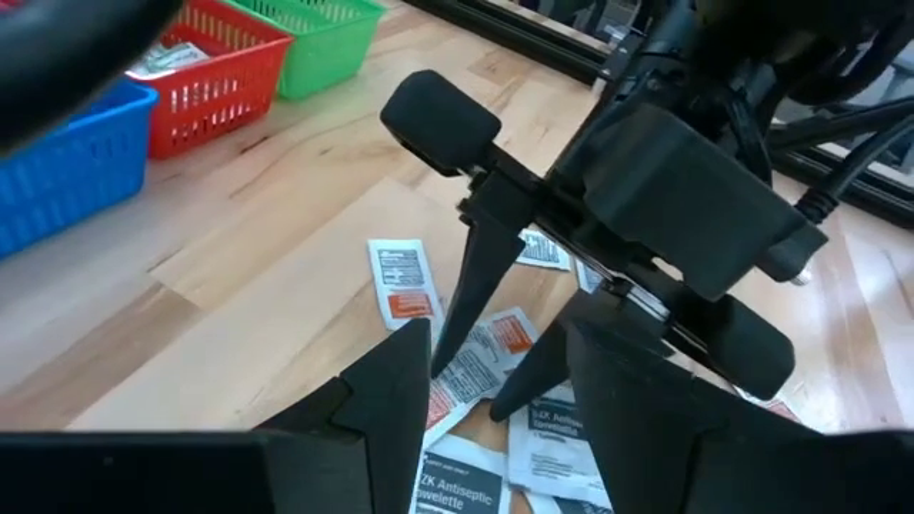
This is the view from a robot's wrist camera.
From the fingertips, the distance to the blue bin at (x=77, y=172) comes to 20.8 cm.
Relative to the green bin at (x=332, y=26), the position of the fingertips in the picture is lower.
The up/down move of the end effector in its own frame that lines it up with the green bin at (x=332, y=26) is 10.1 cm up.
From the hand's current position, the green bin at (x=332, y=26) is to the left.
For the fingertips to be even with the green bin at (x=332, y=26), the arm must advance 26.4 cm.
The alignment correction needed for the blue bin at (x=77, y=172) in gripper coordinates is 17.8 cm left and 2.4 cm up.
